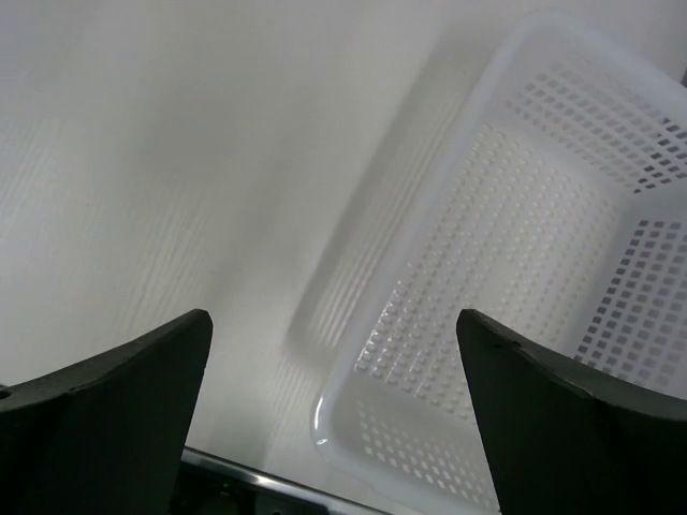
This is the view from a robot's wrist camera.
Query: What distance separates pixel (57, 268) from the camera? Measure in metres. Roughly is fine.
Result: 0.33
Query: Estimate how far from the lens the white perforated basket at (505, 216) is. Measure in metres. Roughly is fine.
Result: 0.39
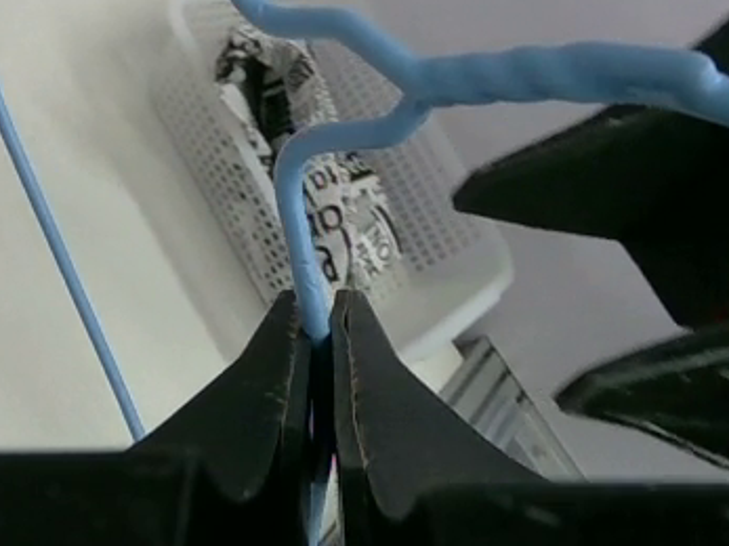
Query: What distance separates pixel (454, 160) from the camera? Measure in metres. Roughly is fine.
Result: 0.80
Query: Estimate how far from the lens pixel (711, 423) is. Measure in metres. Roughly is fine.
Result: 0.21
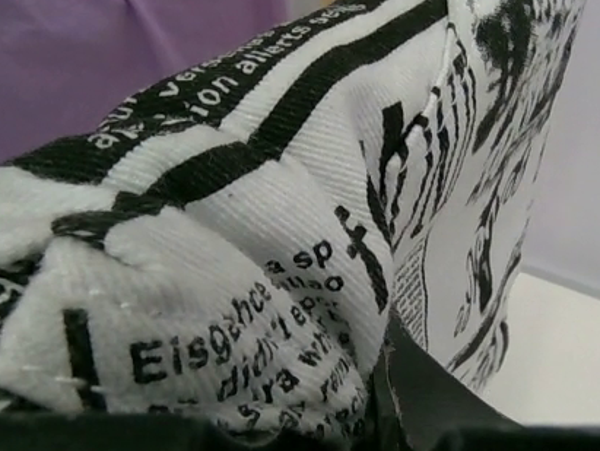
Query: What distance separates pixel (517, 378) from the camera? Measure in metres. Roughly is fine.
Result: 0.50
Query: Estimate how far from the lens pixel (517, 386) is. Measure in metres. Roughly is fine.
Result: 0.49
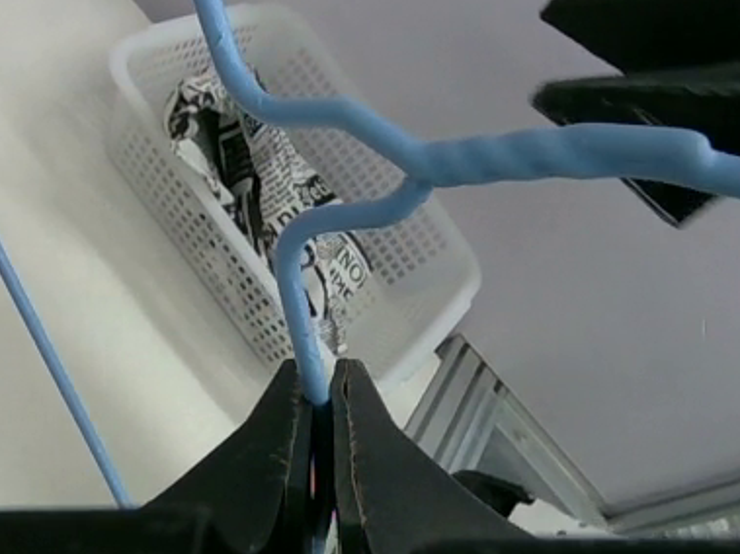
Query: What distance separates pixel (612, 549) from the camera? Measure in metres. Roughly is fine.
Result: 0.03
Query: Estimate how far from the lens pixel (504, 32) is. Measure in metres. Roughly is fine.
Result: 0.69
